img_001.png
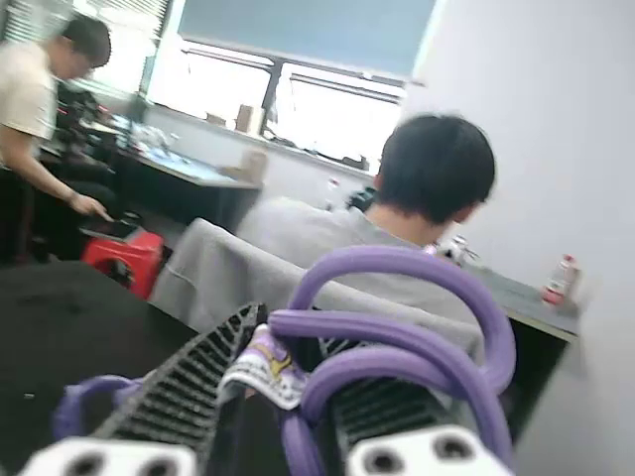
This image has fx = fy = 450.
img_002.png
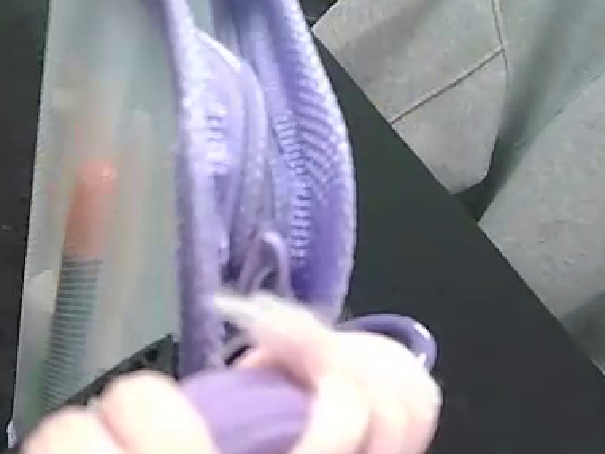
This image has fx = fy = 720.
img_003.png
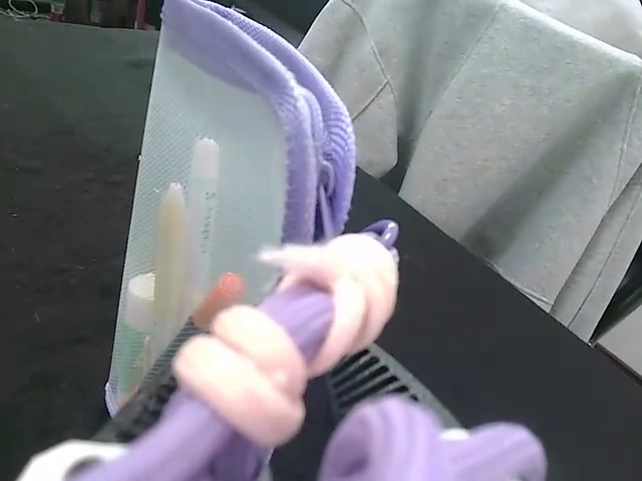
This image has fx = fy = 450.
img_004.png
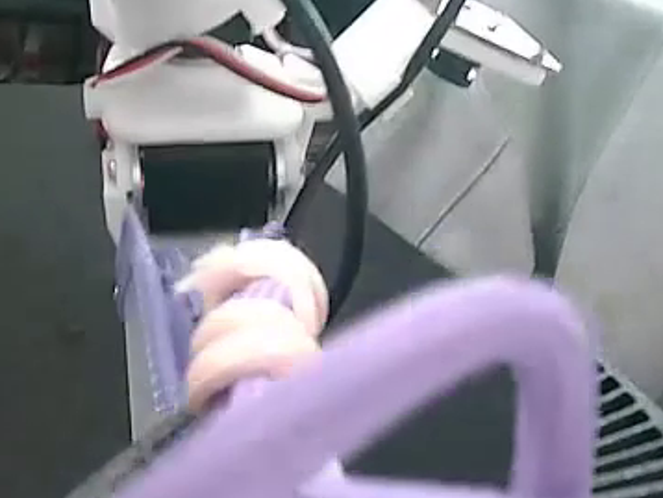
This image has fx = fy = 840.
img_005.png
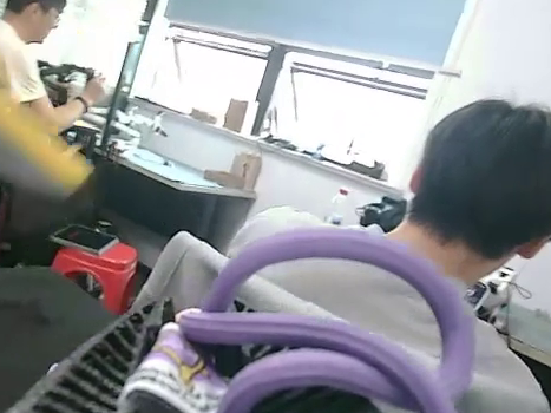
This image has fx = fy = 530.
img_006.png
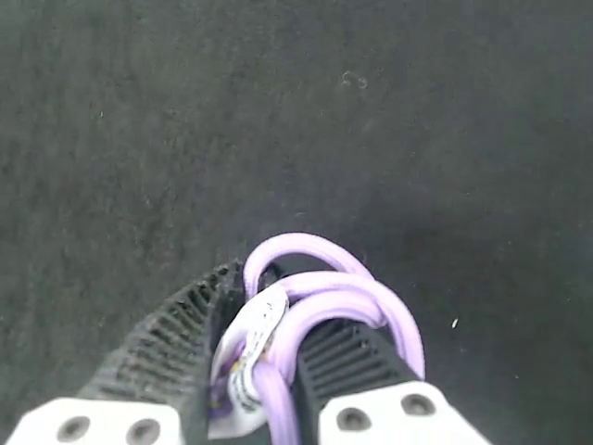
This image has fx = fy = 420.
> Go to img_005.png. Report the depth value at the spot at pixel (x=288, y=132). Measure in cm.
303 cm
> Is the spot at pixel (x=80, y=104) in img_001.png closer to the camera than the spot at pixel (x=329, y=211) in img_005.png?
yes
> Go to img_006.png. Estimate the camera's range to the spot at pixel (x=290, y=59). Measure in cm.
18 cm
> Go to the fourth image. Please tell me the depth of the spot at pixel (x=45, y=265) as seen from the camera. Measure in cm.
53 cm
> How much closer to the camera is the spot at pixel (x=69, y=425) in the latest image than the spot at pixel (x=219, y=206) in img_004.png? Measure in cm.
24 cm
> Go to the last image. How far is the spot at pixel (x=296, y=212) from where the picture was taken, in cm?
18 cm
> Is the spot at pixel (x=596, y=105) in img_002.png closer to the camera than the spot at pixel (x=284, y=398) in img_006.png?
no
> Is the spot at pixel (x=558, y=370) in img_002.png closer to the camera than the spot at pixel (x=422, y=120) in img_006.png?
no
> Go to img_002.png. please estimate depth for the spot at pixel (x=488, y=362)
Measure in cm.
44 cm
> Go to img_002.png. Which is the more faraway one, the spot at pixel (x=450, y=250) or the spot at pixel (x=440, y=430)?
the spot at pixel (x=450, y=250)
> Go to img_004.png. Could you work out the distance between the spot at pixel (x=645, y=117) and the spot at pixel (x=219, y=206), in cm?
50 cm
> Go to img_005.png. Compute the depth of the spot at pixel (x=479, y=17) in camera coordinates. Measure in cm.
238 cm
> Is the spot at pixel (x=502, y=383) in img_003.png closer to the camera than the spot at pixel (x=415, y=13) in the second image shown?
yes
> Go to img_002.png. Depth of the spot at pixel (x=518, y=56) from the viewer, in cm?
70 cm
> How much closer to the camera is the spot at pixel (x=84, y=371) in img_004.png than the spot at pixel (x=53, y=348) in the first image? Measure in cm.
10 cm
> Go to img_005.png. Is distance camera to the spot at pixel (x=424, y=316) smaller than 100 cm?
yes
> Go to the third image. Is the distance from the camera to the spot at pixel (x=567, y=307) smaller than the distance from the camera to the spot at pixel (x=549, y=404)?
no
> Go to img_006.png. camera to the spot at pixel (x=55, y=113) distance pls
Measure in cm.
18 cm
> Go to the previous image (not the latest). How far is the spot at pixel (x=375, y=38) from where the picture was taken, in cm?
269 cm
